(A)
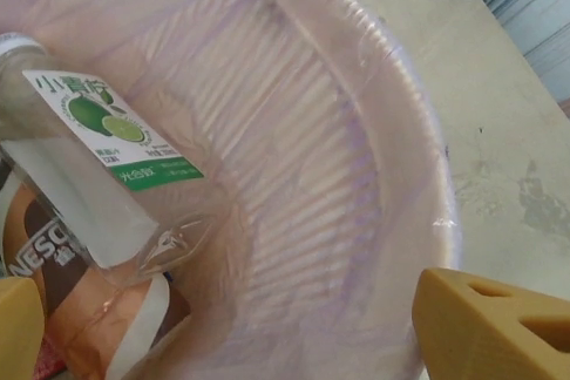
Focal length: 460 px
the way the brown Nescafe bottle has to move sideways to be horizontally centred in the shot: right.
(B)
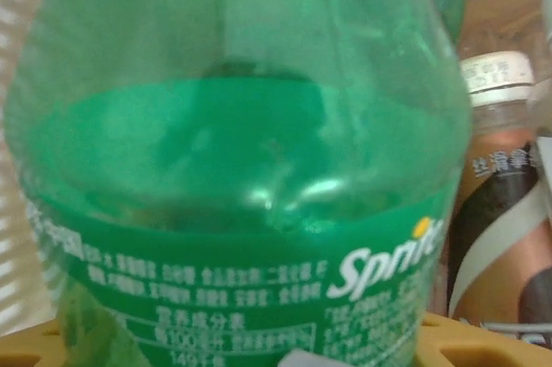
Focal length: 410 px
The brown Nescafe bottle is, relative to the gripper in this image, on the right.
